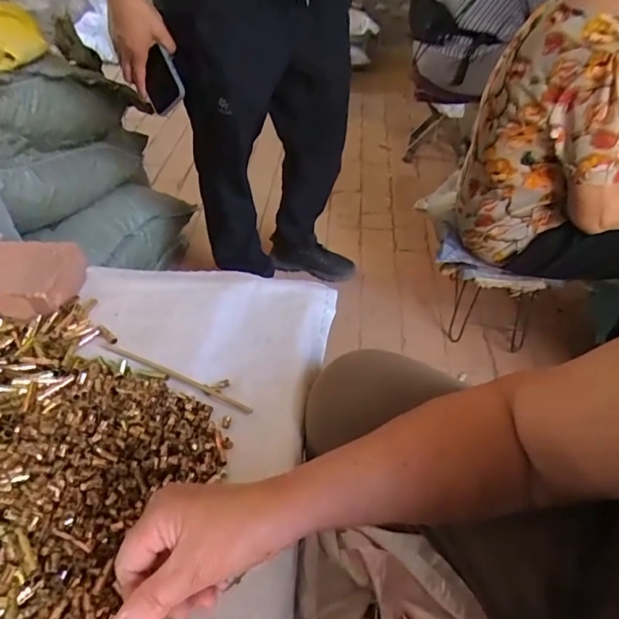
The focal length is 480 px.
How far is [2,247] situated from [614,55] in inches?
37.24

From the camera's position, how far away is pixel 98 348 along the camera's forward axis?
58.5cm

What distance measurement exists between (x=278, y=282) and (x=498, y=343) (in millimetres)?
842

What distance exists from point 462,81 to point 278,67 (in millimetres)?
1044

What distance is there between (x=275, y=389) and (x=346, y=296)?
841 mm

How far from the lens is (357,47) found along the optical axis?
2.27 meters

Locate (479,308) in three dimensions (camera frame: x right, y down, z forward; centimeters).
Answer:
(43.5, -0.2, 123.2)

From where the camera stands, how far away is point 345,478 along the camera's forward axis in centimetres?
33.5

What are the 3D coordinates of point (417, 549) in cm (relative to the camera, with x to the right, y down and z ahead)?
(10.0, 22.2, 44.7)

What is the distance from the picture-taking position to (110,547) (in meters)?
0.41

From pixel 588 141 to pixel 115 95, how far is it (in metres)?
0.94

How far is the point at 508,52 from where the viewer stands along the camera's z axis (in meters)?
0.92

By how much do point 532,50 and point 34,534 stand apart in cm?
100.1

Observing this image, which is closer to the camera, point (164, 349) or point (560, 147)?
point (164, 349)

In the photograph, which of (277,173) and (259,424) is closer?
(259,424)

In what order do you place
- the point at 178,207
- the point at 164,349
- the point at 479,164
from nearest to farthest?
the point at 164,349 < the point at 479,164 < the point at 178,207

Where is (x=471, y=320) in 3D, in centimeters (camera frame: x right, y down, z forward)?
(42.3, 2.8, 126.5)

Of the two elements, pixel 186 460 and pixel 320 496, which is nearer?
pixel 320 496

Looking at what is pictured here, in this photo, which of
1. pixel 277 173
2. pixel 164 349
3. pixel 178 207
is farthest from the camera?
pixel 277 173

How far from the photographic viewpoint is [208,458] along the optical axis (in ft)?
1.55

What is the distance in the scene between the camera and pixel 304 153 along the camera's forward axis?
115.3cm

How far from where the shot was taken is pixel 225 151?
0.92m

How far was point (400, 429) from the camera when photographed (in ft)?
1.23
